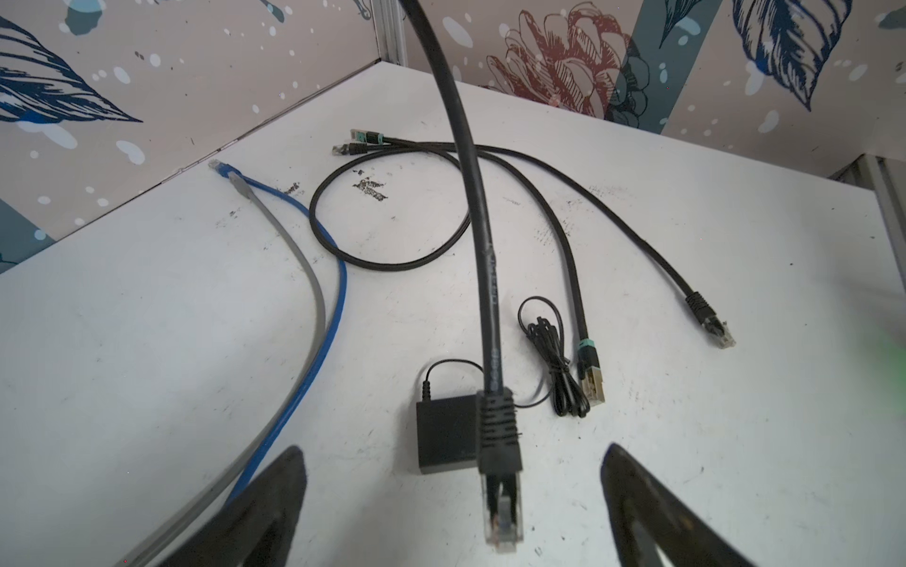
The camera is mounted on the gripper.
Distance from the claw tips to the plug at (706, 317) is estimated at 0.253 m.
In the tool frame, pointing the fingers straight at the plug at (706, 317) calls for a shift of 0.202 m to the right and 0.050 m down.
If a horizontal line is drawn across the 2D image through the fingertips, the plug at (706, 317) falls above it.
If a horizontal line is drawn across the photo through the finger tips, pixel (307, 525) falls below it.
